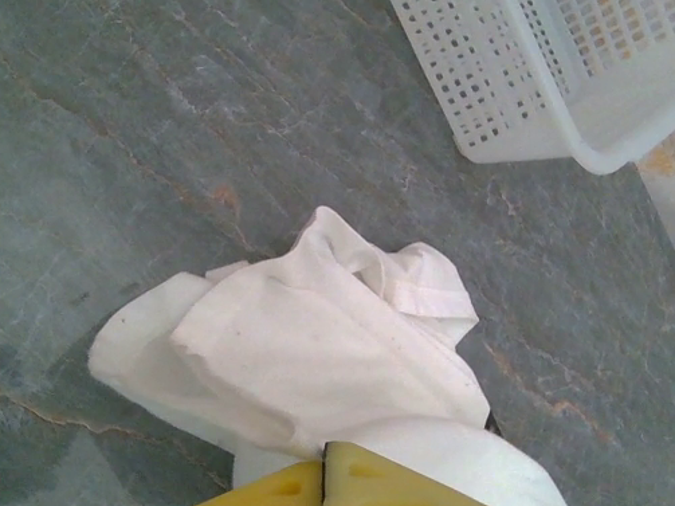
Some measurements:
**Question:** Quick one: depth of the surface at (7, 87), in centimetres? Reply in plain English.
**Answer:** In this image, the depth of the surface at (7, 87) is roughly 24.1 cm.

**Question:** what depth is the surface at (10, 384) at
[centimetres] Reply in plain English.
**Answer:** The surface at (10, 384) is at a depth of 21.8 cm.

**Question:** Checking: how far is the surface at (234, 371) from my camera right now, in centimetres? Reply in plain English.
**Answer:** Along the camera's viewing axis, the surface at (234, 371) is 21.8 cm out.

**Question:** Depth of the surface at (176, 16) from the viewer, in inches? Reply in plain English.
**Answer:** The surface at (176, 16) appears at a camera distance of 11.7 in.

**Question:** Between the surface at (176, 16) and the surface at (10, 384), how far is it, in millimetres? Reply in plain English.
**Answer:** The actual distance between the surface at (10, 384) and the surface at (176, 16) is close to 211 mm.

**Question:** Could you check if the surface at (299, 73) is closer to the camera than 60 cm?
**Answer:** yes

